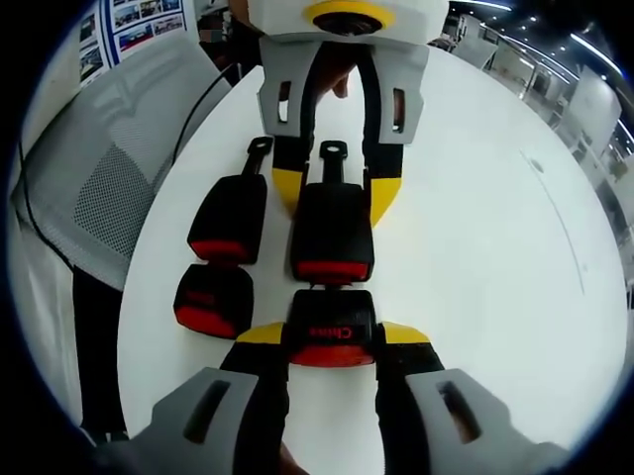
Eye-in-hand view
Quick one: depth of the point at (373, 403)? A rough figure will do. The camera is 0.10 m from the point at (373, 403).
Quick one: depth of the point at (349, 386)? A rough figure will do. The camera is 0.11 m from the point at (349, 386).
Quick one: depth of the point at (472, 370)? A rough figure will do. The camera is 0.10 m from the point at (472, 370).
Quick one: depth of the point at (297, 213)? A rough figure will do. The camera is 0.14 m from the point at (297, 213).
